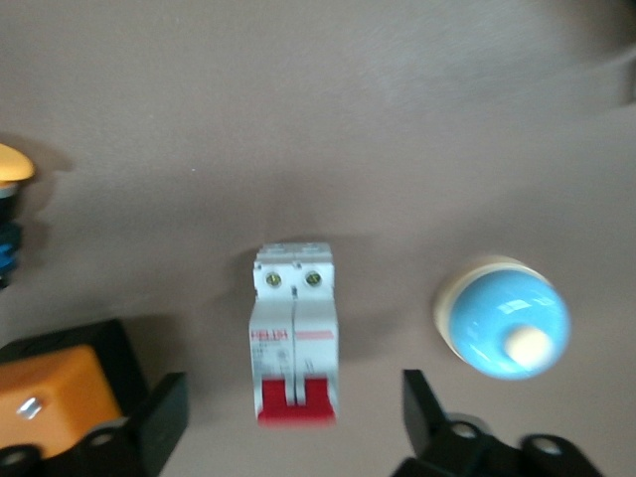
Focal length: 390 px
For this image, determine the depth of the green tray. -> not in this picture
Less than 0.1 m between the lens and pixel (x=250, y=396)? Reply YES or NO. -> NO
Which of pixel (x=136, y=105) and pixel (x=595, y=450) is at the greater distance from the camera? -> pixel (x=595, y=450)
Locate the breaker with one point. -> (x=293, y=339)
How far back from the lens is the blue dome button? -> 0.185 m
